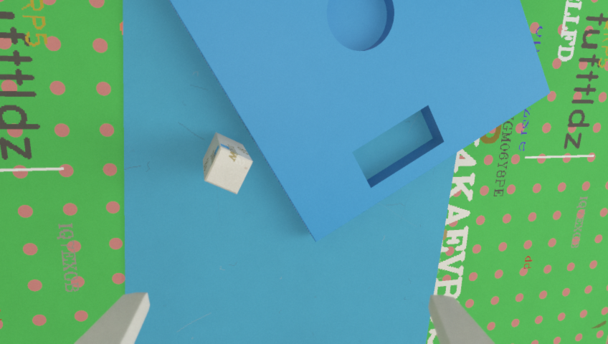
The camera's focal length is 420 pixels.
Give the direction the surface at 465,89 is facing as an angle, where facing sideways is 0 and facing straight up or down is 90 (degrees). 90 deg
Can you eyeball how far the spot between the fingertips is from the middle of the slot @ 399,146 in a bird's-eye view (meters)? 0.108 metres
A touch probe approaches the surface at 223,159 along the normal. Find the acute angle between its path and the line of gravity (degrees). 0 deg
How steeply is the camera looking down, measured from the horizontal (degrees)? 71 deg
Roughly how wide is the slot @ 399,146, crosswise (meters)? 0.028 metres
